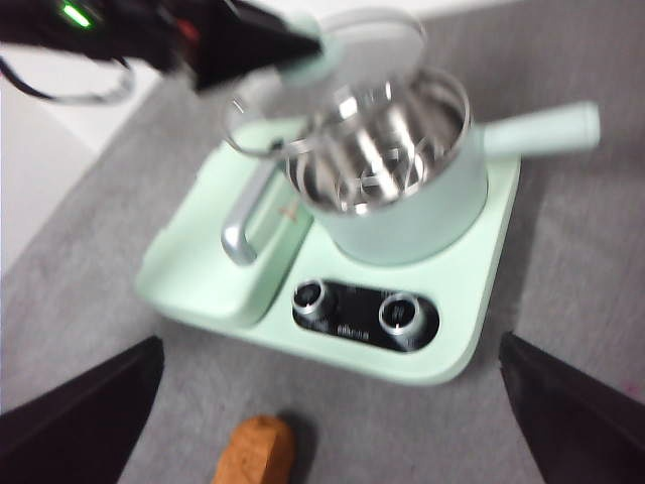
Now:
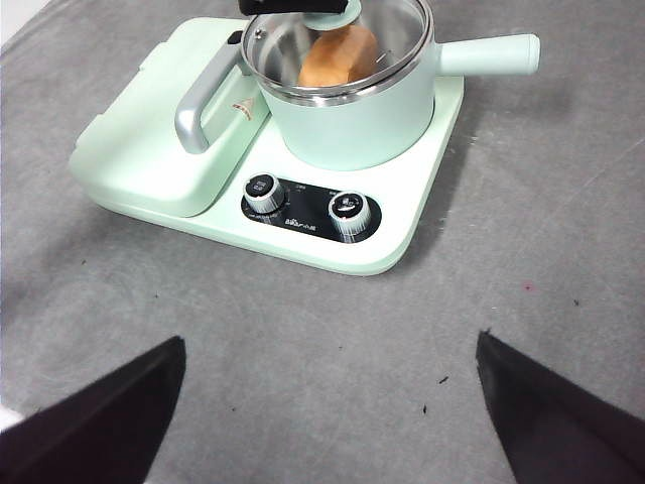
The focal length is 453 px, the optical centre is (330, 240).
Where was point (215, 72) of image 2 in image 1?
[257, 182]
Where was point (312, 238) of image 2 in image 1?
[367, 348]
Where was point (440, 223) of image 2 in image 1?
[514, 311]
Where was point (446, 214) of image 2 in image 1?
[520, 300]
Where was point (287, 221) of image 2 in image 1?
[340, 327]
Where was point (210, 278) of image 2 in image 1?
[273, 386]
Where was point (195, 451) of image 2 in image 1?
out of view
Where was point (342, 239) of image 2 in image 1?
[398, 348]
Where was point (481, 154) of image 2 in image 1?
[552, 224]
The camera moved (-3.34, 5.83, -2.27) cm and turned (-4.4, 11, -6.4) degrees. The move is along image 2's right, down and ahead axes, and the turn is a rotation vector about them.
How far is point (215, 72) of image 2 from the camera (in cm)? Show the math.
Same point in image 1: (257, 182)
Lens distortion: small
Corrected for the turn = (257, 182) rotated by (4.4, -11, 6.4) degrees = (172, 129)
Shift in y = 129 - 72 = 57 px
Pixels from centre = 129 - 240 = -111 px
Depth = (focal length · move down - pixels from centre · move ahead) / shift = (453 · 5.83 - (-111) · (-2.27)) / 57 = (2640.99 - 251.97) / 57 = 2389.02 / 57 = 41.9 cm
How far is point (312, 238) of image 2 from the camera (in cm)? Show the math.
Same point in image 1: (367, 348)
Lens distortion: small
Corrected for the turn = (367, 348) rotated by (4.4, -11, 6.4) degrees = (270, 311)
Shift in y = 311 - 238 = 73 px
Pixels from centre = 311 - 240 = 71 px
Depth = (focal length · move down - pixels from centre · move ahead) / shift = (453 · 5.83 - 71 · (-2.27)) / 73 = (2640.99 - (-161.17)) / 73 = 2802.16 / 73 = 38.4 cm
